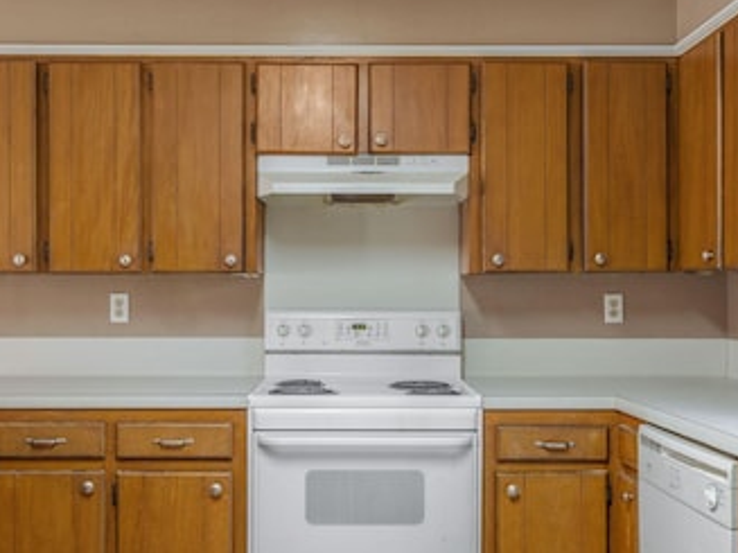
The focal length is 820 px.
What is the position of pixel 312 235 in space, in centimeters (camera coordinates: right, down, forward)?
(-23, -16, 325)

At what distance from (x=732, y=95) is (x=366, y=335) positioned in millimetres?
1489

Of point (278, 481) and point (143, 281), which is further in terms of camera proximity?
point (143, 281)

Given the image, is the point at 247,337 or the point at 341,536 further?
the point at 247,337

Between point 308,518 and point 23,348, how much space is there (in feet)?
4.58

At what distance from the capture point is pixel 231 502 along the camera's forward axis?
2645mm

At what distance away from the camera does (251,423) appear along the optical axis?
264 cm

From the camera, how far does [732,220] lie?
8.28ft

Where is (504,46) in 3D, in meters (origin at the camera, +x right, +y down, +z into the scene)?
(0.51, -0.87, 3.12)

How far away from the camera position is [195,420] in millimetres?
2657

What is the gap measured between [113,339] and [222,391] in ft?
2.41

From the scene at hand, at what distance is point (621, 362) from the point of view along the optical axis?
329 centimetres

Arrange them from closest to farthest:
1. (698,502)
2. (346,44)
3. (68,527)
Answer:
1. (698,502)
2. (68,527)
3. (346,44)

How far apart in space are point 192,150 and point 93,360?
3.11 ft

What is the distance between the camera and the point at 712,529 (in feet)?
6.52

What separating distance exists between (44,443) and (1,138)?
111 centimetres

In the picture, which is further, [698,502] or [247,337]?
[247,337]

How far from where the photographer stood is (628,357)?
129 inches

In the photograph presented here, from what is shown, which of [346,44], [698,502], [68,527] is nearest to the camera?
[698,502]

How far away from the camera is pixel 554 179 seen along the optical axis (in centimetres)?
300

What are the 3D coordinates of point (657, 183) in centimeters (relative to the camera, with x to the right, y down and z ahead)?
(105, -33, 300)

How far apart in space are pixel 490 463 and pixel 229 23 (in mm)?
1882

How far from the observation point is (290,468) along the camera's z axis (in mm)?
2633
